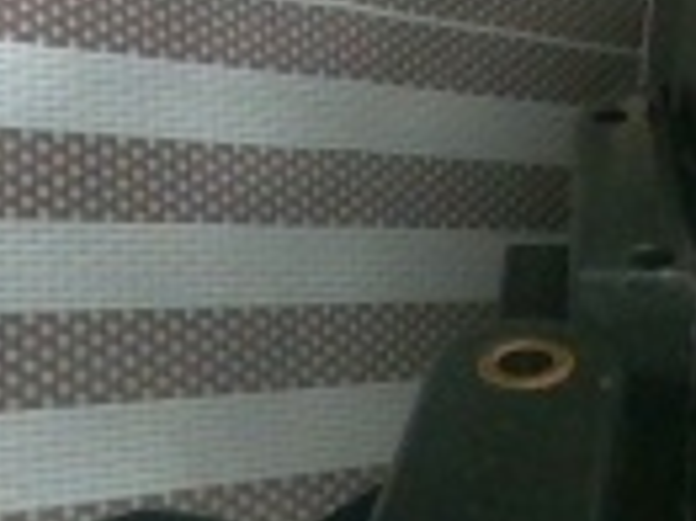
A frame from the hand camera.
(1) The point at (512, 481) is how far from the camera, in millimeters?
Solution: 65
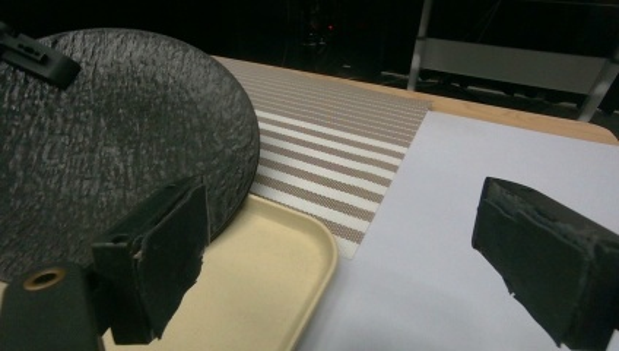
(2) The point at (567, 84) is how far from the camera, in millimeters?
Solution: 1361
